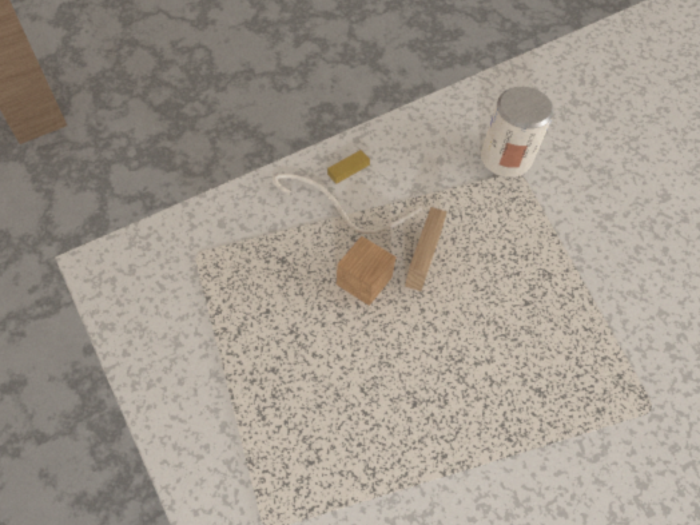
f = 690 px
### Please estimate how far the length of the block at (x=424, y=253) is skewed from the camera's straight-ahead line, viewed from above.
15 deg.

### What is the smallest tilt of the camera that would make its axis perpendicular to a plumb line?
59 deg.

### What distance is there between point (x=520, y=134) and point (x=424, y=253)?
21 centimetres.

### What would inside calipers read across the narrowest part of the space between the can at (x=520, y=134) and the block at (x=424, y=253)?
13 centimetres.

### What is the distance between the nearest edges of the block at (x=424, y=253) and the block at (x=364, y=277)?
2 centimetres.

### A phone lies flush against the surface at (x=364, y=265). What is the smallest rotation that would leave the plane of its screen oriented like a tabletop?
0 deg.

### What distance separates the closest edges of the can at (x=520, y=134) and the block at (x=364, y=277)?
23 centimetres.

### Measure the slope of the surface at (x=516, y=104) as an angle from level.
0 deg.

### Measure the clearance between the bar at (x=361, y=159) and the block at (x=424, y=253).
13 centimetres.

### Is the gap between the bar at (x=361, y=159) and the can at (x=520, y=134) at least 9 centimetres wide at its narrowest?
Yes.

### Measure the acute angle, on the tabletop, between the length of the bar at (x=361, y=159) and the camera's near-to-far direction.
50 deg.

